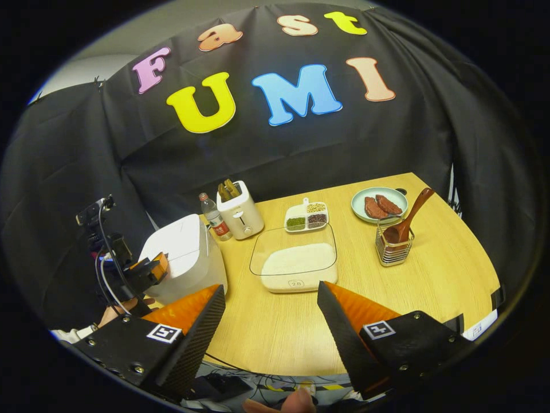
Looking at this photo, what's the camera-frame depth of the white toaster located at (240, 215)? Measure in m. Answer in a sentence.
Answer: Relative to the camera, the white toaster located at (240, 215) sits at a depth of 0.605 m.
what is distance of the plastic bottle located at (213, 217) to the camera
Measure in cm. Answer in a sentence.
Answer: The plastic bottle located at (213, 217) lies at roughly 63.3 cm from the camera.
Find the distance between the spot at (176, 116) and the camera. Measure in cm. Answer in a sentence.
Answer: The camera is separated from the spot at (176, 116) by 68.3 cm.
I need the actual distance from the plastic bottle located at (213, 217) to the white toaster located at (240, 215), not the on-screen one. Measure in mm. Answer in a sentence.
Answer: The plastic bottle located at (213, 217) and the white toaster located at (240, 215) are 109 mm apart.
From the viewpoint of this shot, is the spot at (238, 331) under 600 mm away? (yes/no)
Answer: yes
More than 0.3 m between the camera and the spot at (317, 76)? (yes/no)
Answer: yes
